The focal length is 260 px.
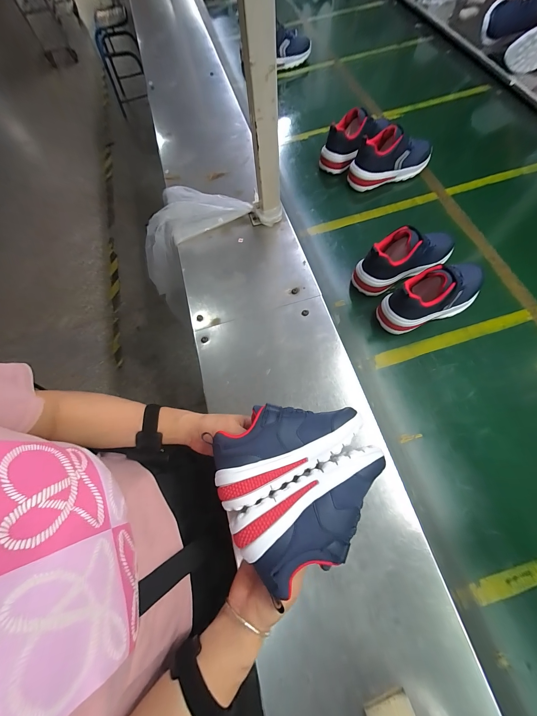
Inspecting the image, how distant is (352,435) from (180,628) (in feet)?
1.064

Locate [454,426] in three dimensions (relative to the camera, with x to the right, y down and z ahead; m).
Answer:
(0.318, 0.118, 0.439)

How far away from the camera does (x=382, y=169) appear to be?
0.634m

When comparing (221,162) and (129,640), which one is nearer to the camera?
(129,640)

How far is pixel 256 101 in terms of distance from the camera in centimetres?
40.5

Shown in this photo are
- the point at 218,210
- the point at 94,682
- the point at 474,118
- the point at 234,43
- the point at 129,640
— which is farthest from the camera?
the point at 234,43

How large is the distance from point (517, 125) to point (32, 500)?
1.514 m

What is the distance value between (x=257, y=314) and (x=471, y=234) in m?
0.543

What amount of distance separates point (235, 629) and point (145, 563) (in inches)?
4.95

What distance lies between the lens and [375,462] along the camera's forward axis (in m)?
0.331

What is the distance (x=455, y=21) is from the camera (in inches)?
38.47

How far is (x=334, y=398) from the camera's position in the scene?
437 mm

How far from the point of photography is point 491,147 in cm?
90.2

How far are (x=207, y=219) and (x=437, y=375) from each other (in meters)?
0.587

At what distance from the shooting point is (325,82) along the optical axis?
0.950 m

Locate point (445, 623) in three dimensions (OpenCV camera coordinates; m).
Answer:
(0.222, 0.333, 0.320)

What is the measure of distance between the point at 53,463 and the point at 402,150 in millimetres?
873

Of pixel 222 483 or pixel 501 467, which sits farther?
pixel 501 467

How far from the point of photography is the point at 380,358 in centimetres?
48.6

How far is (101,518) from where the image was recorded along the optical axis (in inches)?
10.08

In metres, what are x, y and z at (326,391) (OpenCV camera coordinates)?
(0.100, 0.058, 0.444)

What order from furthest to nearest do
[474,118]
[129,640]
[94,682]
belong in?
[474,118]
[129,640]
[94,682]

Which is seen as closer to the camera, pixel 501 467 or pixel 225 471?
pixel 225 471
